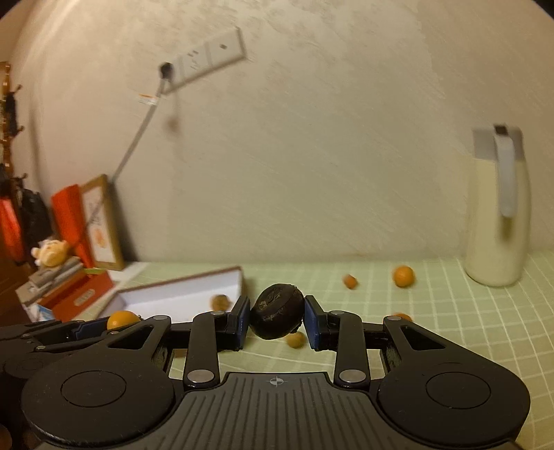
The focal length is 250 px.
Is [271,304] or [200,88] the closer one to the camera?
[271,304]

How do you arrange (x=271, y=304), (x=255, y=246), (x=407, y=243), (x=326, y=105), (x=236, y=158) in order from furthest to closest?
(x=255, y=246), (x=236, y=158), (x=407, y=243), (x=326, y=105), (x=271, y=304)

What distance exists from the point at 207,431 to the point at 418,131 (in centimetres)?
52.0

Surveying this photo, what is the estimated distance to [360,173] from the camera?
1.596 feet

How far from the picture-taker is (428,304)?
14.02 inches

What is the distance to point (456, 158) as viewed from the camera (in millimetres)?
395

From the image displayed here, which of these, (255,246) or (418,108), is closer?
(418,108)

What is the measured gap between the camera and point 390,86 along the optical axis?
39.2cm

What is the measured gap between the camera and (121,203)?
2.581 ft

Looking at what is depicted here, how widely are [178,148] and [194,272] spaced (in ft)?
1.081

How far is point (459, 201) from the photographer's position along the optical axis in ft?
1.385

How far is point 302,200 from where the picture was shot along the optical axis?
1.822 feet

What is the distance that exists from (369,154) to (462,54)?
302mm

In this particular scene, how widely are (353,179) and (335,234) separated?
12.7 cm

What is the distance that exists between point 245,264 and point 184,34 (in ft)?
2.058

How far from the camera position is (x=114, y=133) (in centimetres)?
68.1

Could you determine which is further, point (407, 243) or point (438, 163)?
point (407, 243)

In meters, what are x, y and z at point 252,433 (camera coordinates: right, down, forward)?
(-0.005, 0.038, 0.040)

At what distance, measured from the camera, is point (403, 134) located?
42.1cm

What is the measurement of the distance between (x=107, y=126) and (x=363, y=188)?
822mm

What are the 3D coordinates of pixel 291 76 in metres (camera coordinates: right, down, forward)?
(0.028, -0.329, 0.453)

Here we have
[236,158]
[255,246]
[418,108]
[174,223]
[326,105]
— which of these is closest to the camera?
[418,108]

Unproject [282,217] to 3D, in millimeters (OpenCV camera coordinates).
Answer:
(10, -47, 590)
